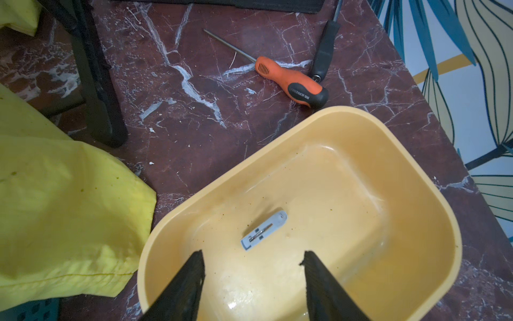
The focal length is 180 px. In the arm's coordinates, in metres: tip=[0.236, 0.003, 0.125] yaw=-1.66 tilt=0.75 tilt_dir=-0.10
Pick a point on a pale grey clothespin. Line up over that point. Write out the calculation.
Pale grey clothespin: pixel (263, 230)
Where the gripper would land: (251, 238)
Error right in the picture ≈ 0.012 m
Error up in the picture ≈ 0.007 m
Picture right, in the arm's axes = (cos(yaw), sin(yaw)) = (cos(-1.66), sin(-1.66)) = (-0.089, -0.996)
Picture up, in the arm's axes = (-sin(yaw), cos(yaw)) = (0.996, -0.089)
Move = error right × picture right + error up × picture up = 0.012 × (-0.089, -0.996) + 0.007 × (0.996, -0.089) = (0.006, -0.013) m
Goal = tip + move = (0.236, 0.003) + (0.006, -0.013) = (0.242, -0.010) m
Length of the move = √(0.006² + (-0.013)²) = 0.014 m
Lined up before moving (within 0.02 m)? 0.014 < 0.02, so yes
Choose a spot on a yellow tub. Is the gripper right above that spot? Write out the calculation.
Yellow tub: pixel (433, 211)
Where the gripper would land: (251, 238)
Error right in the picture ≈ 0.159 m
Error up in the picture ≈ 0.026 m
Picture right, in the arm's axes = (cos(yaw), sin(yaw)) = (cos(-1.66), sin(-1.66)) = (-0.089, -0.996)
Picture up, in the arm's axes = (-sin(yaw), cos(yaw)) = (0.996, -0.089)
Move = error right × picture right + error up × picture up = 0.159 × (-0.089, -0.996) + 0.026 × (0.996, -0.089) = (0.012, -0.161) m
Goal = tip + move = (0.236, 0.003) + (0.012, -0.161) = (0.248, -0.158) m
Length of the move = √(0.012² + (-0.161)²) = 0.161 m
Lined up (within 0.02 m)? 0.161 ≥ 0.02, so no
